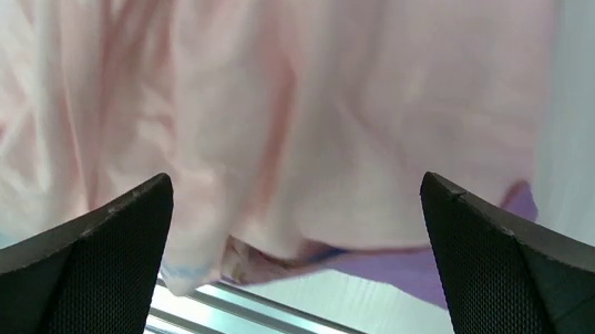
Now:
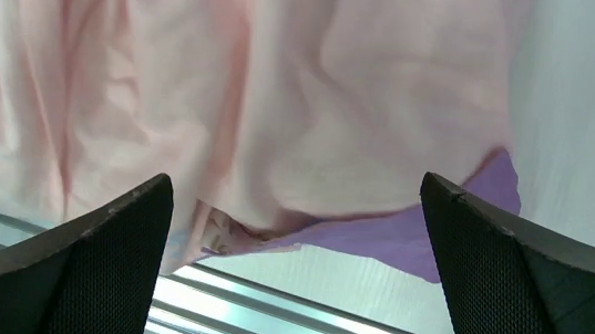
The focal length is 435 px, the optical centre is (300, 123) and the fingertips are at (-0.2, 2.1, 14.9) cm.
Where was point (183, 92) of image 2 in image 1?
[222, 134]
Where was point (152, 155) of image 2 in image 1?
[183, 192]
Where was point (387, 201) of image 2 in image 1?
[410, 237]
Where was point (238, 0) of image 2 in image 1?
[286, 50]
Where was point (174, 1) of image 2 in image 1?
[219, 48]
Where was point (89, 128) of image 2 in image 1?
[119, 165]
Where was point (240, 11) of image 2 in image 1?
[287, 61]
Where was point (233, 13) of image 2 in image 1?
[279, 63]
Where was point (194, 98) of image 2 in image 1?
[233, 141]
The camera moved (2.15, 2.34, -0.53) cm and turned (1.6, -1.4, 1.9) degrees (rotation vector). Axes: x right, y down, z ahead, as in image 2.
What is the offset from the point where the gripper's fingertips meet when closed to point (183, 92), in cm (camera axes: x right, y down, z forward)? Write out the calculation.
Match in image 1: (222, 134)
Lens distortion: small
With the camera's turn undone = (222, 134) rotated by (-1.6, 1.4, -1.9) degrees = (233, 148)
Disparity in y = 148 - 92 = 56 px
Pixels from centre = 148 - 123 = 25 px
Depth = (focal length × move down - pixels from centre × move ahead) / disparity = (435 × 2.34 - 25 × (-0.53)) / 56 = (1017.9 - (-13.25)) / 56 = 1031.15 / 56 = 18.4 cm
Right of the camera = (x - centre x) × depth / focal length = (183 - 300) × 18.4 / 435 = -4.9 cm
Down from the camera = (y - centre y) × depth / focal length = (92 - 123) × 18.4 / 435 = -1.3 cm
Offset = (right, down, depth) - fingertips = (-4.9, -1.3, 18.4) - (-0.2, 2.1, 14.9) = (-4.7, -3.4, 3.5) cm
Would the fingertips close on that exact spot? no
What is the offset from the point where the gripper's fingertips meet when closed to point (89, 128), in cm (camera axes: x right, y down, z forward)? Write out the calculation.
Match in image 1: (119, 165)
Lens distortion: small
With the camera's turn undone = (119, 165) rotated by (-1.6, 1.4, -1.9) degrees = (132, 183)
Disparity in y = 183 - 128 = 55 px
Pixels from centre = 183 - 123 = 60 px
Depth = (focal length × move down - pixels from centre × move ahead) / disparity = (435 × 2.34 - 60 × (-0.53)) / 55 = (1017.9 - (-31.8)) / 55 = 1049.7 / 55 = 19.1 cm
Right of the camera = (x - centre x) × depth / focal length = (89 - 300) × 19.1 / 435 = -9.3 cm
Down from the camera = (y - centre y) × depth / focal length = (128 - 123) × 19.1 / 435 = 0.2 cm
Offset = (right, down, depth) - fingertips = (-9.3, 0.2, 19.1) - (-0.2, 2.1, 14.9) = (-9.1, -1.9, 4.2) cm
Would the fingertips close on that exact spot? no
